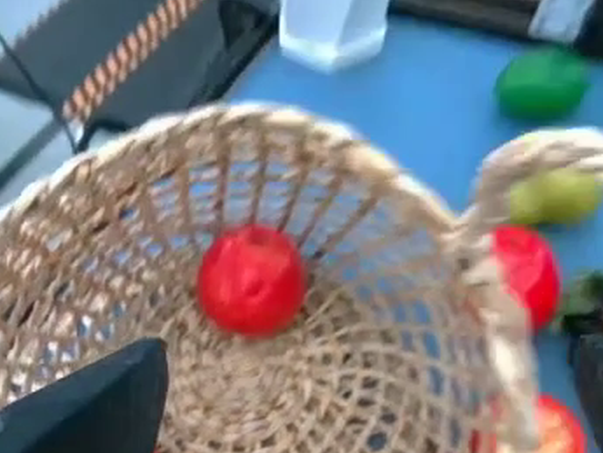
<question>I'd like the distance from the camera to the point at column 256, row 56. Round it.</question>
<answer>Approximately 0.68 m.</answer>
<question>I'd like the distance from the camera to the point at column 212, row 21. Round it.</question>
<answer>Approximately 2.17 m.</answer>
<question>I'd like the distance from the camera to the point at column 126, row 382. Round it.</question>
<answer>Approximately 0.09 m.</answer>
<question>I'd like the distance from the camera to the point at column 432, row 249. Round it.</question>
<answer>Approximately 0.27 m.</answer>
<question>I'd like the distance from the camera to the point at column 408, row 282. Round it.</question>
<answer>Approximately 0.42 m.</answer>
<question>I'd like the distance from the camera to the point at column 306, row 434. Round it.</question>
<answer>Approximately 0.39 m.</answer>
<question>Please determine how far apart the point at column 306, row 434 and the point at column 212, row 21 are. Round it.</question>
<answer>Approximately 2.03 m.</answer>
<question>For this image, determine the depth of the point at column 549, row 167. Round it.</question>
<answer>Approximately 0.15 m.</answer>
